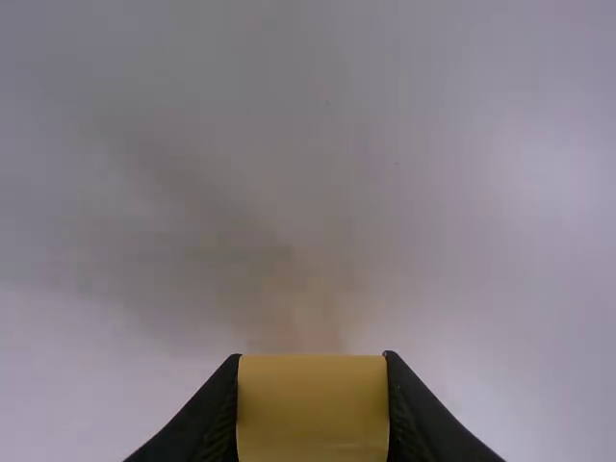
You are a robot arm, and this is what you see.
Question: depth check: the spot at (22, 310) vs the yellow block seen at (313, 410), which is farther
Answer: spot at (22, 310)

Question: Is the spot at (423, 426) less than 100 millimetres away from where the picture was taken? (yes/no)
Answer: yes

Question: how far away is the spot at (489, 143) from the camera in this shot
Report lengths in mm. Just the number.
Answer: 89

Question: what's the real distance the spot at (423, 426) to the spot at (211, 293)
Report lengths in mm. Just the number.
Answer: 67

